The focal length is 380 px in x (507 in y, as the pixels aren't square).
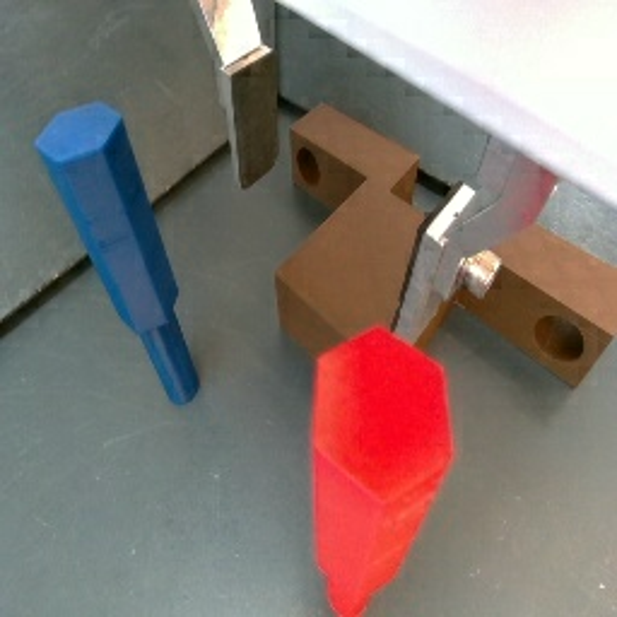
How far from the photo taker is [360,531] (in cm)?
6.2

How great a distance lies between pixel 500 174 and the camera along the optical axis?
0.096 m

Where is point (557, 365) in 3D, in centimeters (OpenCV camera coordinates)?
(11.6, 1.8, 16.9)

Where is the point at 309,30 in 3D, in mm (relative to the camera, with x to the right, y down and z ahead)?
(6, -159, 282)

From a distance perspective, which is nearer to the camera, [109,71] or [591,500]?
[591,500]

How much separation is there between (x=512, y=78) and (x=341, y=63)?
233 mm

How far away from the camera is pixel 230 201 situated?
0.804 feet

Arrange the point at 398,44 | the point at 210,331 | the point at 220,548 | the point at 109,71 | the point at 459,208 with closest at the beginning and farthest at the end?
the point at 398,44 → the point at 459,208 → the point at 220,548 → the point at 210,331 → the point at 109,71

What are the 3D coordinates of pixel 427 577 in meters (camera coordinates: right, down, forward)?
(0.046, 0.072, 0.136)

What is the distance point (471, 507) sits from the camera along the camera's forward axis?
14.7 centimetres

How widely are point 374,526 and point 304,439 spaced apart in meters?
0.108

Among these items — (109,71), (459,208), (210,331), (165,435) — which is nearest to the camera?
(459,208)

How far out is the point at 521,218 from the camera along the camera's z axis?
9.8 centimetres

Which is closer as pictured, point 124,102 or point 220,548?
point 220,548

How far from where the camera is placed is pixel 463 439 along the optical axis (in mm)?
160

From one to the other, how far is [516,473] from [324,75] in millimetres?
230

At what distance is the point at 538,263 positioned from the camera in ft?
0.547

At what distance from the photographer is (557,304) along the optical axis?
0.157 metres

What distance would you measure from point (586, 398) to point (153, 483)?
19.2 cm

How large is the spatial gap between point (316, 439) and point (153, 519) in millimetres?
122

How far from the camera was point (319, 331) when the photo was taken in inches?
6.52

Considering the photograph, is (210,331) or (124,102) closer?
(210,331)

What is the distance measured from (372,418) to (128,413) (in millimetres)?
149
